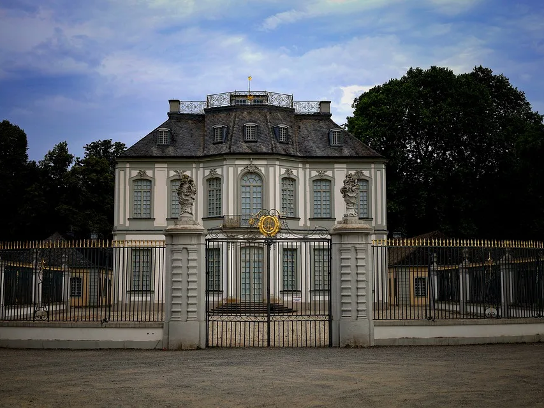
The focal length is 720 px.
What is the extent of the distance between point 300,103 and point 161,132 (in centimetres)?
787

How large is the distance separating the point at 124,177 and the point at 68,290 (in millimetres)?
21640

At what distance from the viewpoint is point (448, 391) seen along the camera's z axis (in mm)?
10707

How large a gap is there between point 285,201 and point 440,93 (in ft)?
48.6

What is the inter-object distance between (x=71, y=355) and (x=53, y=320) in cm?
185

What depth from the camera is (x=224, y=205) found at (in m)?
36.3

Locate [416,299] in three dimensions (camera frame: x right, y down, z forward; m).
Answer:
(3.98, 2.65, 19.99)

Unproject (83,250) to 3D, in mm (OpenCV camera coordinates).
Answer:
(-4548, 1117, 17423)

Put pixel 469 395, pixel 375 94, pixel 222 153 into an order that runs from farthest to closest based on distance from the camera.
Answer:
pixel 375 94, pixel 222 153, pixel 469 395

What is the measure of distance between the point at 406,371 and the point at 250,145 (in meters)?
25.4

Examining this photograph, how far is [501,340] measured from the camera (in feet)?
57.4

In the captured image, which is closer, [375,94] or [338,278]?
[338,278]

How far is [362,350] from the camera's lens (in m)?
15.9

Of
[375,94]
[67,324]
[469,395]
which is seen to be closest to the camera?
[469,395]

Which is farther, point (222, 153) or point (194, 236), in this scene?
point (222, 153)

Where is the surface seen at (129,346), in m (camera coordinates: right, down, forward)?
(-3.27, 3.27, 16.56)

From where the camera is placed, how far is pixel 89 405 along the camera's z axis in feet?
32.5

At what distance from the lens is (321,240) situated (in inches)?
658

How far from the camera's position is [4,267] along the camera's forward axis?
18.6 meters

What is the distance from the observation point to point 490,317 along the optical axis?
18276 mm

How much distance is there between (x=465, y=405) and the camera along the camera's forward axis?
9.76 metres

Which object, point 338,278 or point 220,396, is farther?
point 338,278

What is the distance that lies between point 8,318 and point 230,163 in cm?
1920
